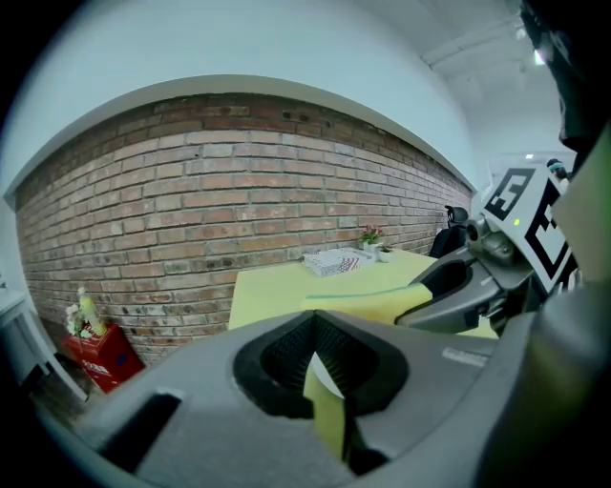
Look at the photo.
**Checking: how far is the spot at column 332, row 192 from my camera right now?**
It's roughly 60.9 centimetres from the lens.

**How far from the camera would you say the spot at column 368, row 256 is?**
The spot at column 368, row 256 sits about 52.9 centimetres away.

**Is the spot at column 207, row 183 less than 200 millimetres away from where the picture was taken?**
No.

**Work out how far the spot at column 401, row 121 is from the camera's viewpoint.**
Roughly 54.4 centimetres from the viewpoint.

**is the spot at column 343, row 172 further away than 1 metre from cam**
No.

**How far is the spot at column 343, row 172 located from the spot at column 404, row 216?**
That's roughly 53.6 centimetres.

